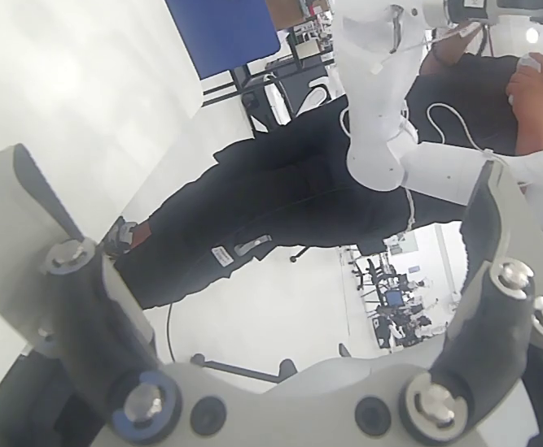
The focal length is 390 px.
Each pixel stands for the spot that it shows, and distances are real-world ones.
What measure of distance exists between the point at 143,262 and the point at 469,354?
41.91 inches

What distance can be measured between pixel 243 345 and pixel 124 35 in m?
2.068

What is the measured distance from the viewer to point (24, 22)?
32.2 centimetres

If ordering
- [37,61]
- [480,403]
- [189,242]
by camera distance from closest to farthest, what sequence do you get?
[480,403] → [37,61] → [189,242]

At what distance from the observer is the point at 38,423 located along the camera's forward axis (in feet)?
0.258

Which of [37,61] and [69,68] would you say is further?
[69,68]

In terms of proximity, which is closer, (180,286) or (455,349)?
(455,349)

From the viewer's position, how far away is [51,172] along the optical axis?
1.069 ft

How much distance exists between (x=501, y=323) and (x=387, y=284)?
6132mm

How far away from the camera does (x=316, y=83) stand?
3389mm

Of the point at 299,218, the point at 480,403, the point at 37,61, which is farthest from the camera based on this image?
the point at 299,218

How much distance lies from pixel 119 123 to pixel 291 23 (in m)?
0.581

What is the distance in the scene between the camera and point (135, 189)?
0.437 metres

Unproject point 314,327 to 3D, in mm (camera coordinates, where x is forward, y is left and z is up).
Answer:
(3748, -397, -936)

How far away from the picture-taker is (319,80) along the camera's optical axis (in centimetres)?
336.7

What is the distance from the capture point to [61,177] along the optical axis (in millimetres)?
335

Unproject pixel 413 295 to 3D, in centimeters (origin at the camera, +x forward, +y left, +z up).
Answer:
(589.1, -210.2, -105.8)

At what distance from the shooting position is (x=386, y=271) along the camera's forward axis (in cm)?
586.6

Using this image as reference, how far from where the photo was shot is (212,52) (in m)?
0.790

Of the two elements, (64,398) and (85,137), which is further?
(85,137)

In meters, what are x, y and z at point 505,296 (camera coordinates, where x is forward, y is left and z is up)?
(0.075, -0.045, -0.014)

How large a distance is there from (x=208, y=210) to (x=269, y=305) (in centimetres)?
206.5

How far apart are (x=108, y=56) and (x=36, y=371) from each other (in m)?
0.441
